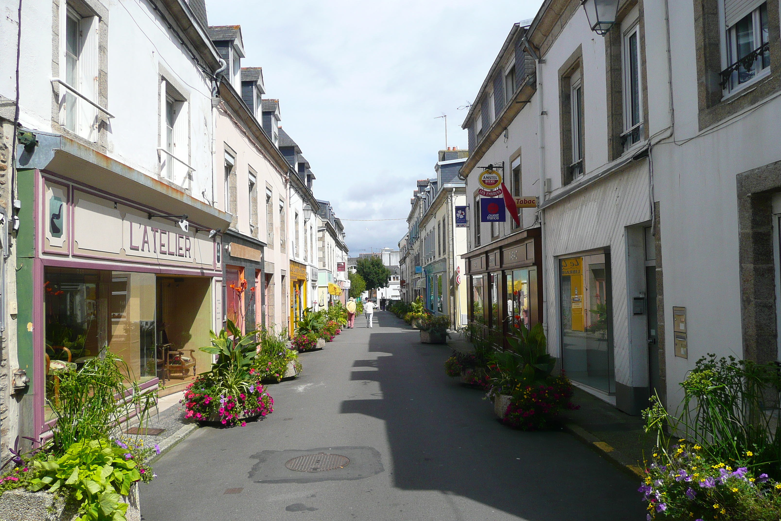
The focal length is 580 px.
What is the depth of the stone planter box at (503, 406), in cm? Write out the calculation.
Edge pixels: (502, 394), (502, 419)
Actual size ~ 31.7 cm
Size in the image = 419 - 394 = 25 px
Depth = focal length * actual size / size in the image = 580 * 31.7 / 25 = 735.4 cm
